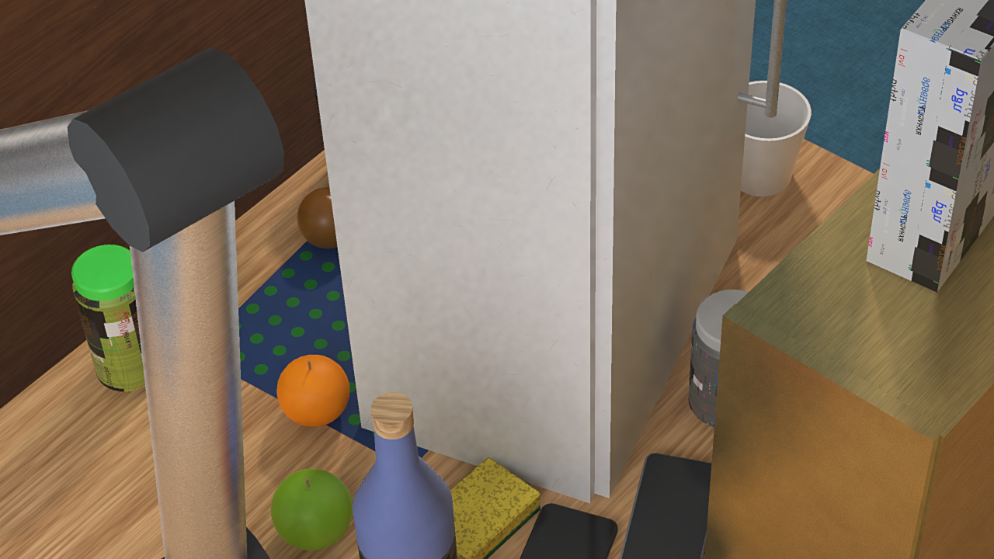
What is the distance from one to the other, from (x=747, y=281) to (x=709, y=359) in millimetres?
207

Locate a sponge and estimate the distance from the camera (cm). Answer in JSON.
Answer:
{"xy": [490, 509], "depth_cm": 170.9}

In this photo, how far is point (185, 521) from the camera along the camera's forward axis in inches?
54.64

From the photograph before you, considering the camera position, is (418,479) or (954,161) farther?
(418,479)

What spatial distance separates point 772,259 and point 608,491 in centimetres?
33.0

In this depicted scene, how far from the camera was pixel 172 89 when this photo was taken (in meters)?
1.065

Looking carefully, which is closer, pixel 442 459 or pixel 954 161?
pixel 954 161

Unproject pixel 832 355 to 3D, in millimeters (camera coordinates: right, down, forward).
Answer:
(239, 54, 1422)

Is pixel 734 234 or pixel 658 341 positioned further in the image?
pixel 734 234

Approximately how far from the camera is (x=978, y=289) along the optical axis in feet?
4.790

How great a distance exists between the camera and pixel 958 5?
4.372ft

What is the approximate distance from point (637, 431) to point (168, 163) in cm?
80.2

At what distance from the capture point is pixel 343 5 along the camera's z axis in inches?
56.33

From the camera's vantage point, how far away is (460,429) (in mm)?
1743

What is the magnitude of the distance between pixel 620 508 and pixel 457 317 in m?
0.242

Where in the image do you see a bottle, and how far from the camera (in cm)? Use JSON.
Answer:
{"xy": [401, 493], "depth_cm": 147.2}

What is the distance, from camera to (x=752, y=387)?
147.9 cm

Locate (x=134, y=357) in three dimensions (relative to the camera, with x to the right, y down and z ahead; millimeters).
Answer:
(-327, 71, 1807)

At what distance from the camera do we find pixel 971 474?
4.842ft
